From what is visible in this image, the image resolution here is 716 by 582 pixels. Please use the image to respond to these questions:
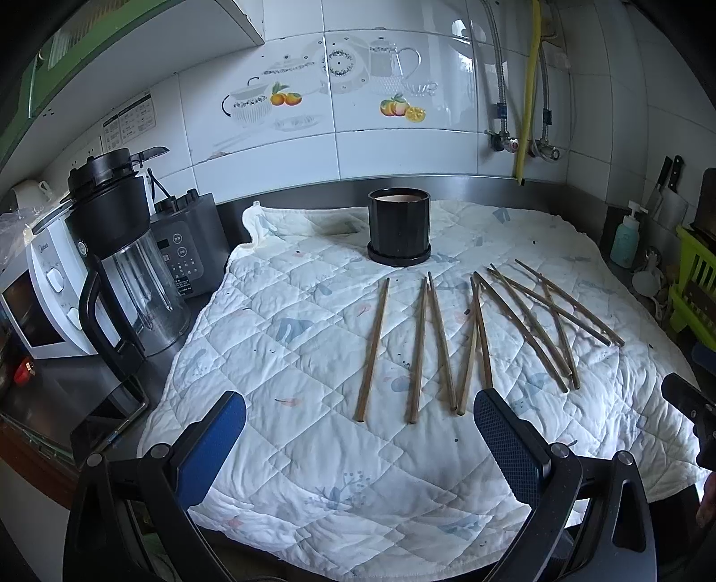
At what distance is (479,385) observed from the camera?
0.814ft

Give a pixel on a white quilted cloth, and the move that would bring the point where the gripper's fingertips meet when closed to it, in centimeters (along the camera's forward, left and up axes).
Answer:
(278, 358), offset (17.2, 9.2, -2.0)

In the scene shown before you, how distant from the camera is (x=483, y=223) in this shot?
22.15 inches

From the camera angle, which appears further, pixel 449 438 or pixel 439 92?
pixel 439 92

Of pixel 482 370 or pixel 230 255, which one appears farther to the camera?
pixel 230 255

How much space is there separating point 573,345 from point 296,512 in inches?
14.01

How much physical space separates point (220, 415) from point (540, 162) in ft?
2.733

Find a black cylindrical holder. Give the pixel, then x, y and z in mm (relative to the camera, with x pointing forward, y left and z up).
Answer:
[399, 228], at (416, -65, 131)

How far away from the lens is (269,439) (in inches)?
8.76

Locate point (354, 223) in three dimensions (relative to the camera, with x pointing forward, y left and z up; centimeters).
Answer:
(57.8, 0.9, 19.0)

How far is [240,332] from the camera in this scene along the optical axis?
1.125 ft

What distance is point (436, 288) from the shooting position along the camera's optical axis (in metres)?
0.388

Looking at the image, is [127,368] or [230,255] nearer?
[127,368]

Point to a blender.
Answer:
(121, 250)

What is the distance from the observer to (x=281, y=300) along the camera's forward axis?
39.5 cm

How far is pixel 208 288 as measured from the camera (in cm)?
43.9

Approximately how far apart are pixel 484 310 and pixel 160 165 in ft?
2.397

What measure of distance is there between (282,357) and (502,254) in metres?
0.424

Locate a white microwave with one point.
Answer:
[36, 308]

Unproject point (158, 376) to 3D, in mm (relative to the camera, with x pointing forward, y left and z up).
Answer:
(300, 278, -91)

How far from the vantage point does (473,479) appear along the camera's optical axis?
0.181m

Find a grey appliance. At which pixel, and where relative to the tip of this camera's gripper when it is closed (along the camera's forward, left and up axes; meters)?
(188,250), offset (0.260, 0.285, 0.137)
